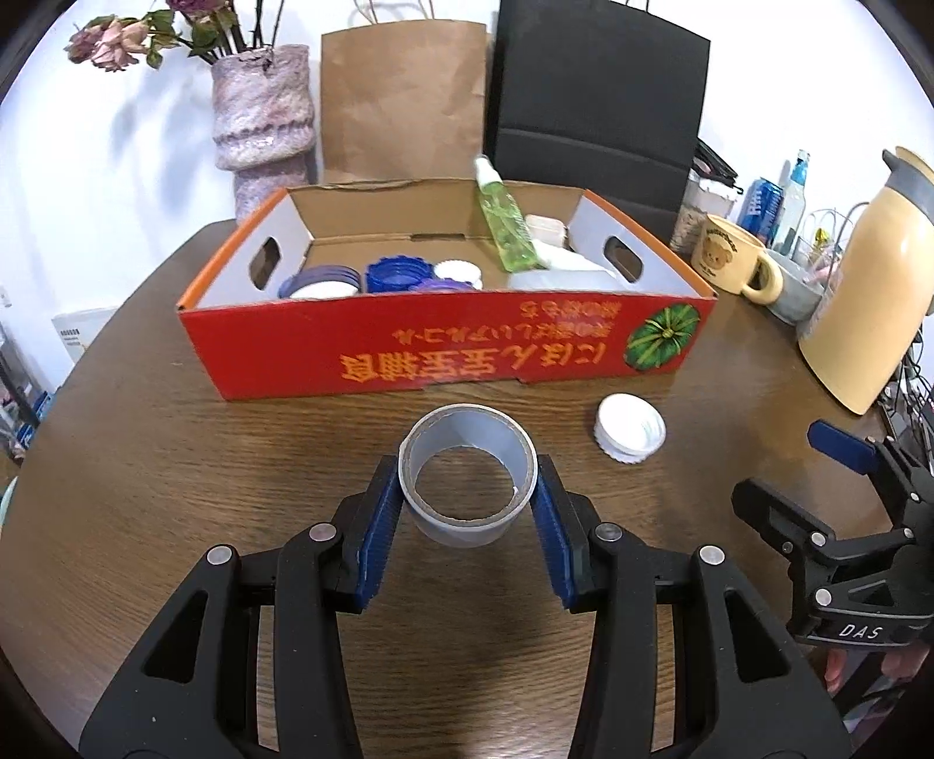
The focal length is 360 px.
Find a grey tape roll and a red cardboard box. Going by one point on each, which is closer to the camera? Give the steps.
Grey tape roll: at (462, 425), depth ≈ 12.3 cm
Red cardboard box: at (257, 344), depth ≈ 16.2 cm
Comparison: 12.3 < 16.2
Answer: grey tape roll
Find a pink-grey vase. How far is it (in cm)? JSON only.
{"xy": [264, 109], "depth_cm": 26.2}
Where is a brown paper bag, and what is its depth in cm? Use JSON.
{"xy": [403, 88], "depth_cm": 31.3}
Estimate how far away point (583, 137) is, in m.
0.322
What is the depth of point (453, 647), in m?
0.110
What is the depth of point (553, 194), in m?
0.347
